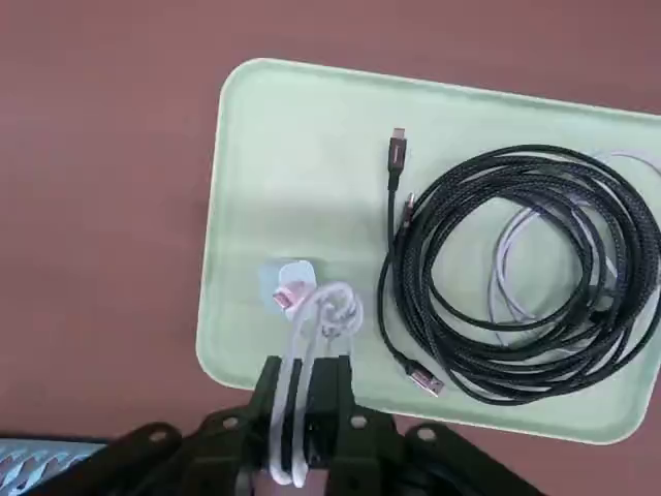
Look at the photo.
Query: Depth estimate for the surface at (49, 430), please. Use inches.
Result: I'd estimate 14.3in.
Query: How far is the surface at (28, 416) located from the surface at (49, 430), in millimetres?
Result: The distance is about 22mm.
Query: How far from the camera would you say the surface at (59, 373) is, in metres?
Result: 0.355m.
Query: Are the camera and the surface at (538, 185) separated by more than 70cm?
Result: no
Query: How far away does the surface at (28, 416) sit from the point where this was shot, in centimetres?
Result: Somewhere near 36.3cm.
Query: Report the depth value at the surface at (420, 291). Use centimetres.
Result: Its depth is about 31.6cm.
